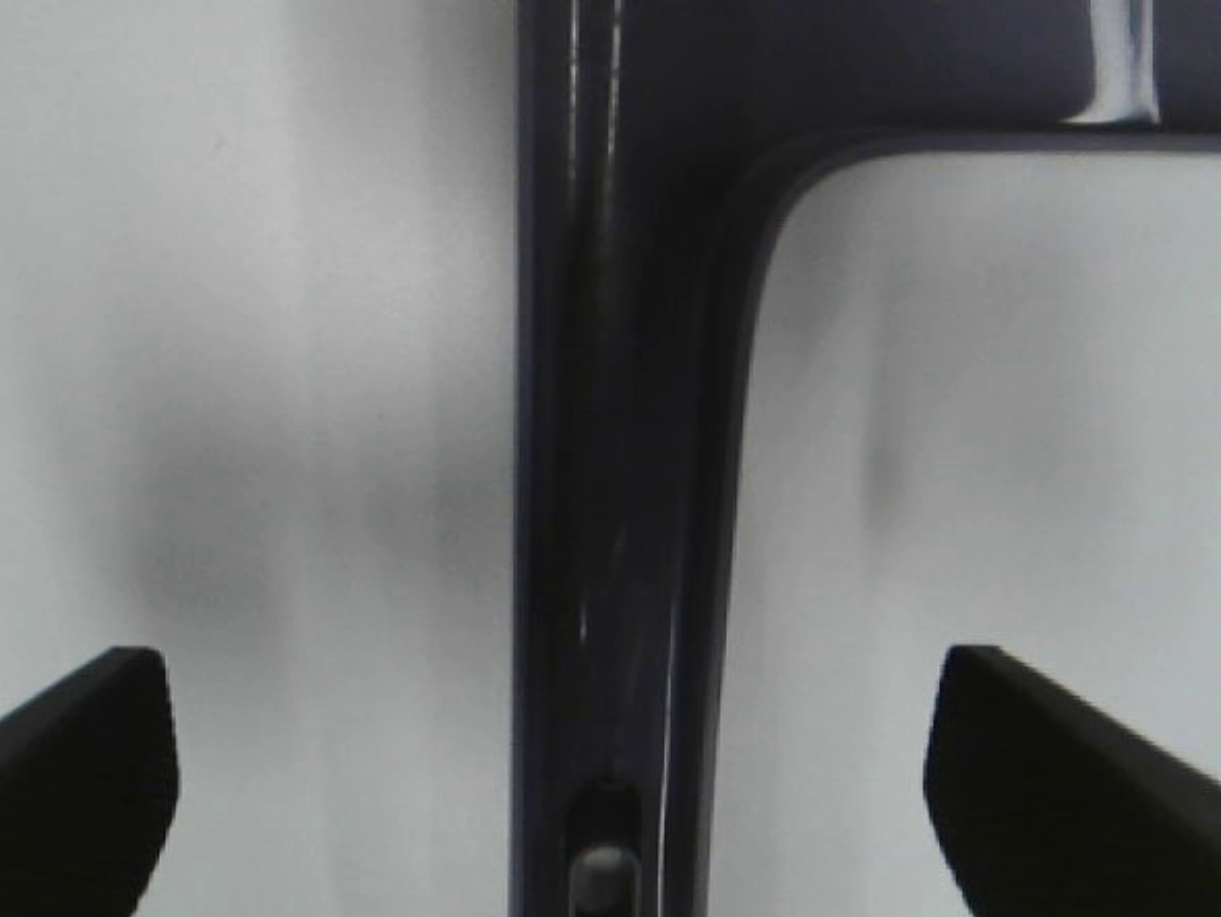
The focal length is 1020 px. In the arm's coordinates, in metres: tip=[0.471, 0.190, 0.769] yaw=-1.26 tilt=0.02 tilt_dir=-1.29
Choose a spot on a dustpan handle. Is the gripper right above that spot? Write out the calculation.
Dustpan handle: pixel (609, 520)
Going straight down, the gripper lands at: (545, 559)
Offset right in the picture ≈ 0.009 m
Offset up in the picture ≈ 0.006 m
Picture right, in the arm's axes = (cos(yaw), sin(yaw)) = (cos(-1.26), sin(-1.26)) = (0.306, -0.952)
Picture up, in the arm's axes = (-sin(yaw), cos(yaw)) = (0.952, 0.306)
Move = offset right * picture right + offset up * picture up = 0.009 * (0.306, -0.952) + 0.006 * (0.952, 0.306) = (0.008, -0.007) m
Goal = tip + move = (0.471, 0.190) + (0.008, -0.007) = (0.479, 0.183) m
Distance to move = sqrt(0.008^2 + (-0.007)^2) = 0.011 m
Lined up (within 0.02 m)? 0.011 < 0.02, so yes
